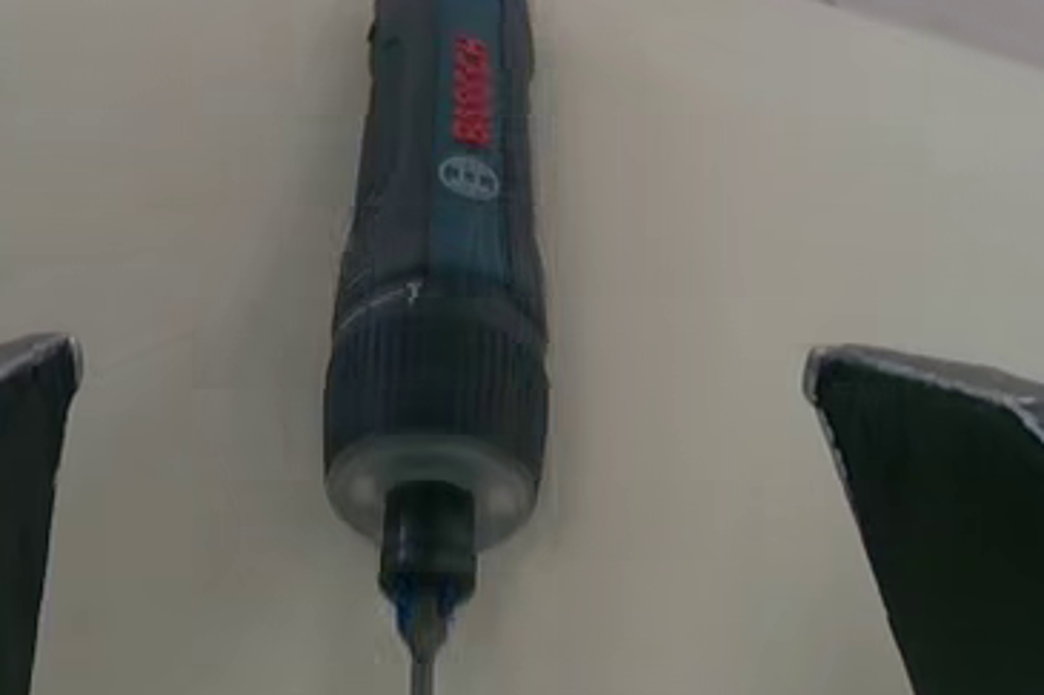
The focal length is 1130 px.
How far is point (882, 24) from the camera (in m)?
0.294
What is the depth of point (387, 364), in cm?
17.3
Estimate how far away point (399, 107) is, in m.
0.219
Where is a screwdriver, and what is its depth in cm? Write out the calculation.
Pixel: (436, 381)
Opposite edges: (324, 424), (544, 424)
Span in pixels = 544 - 324 = 220 px
True span: about 3.4 cm
Distance = focal length * true span / span in pixels = 1130 * 3.4 / 220 = 17.5 cm
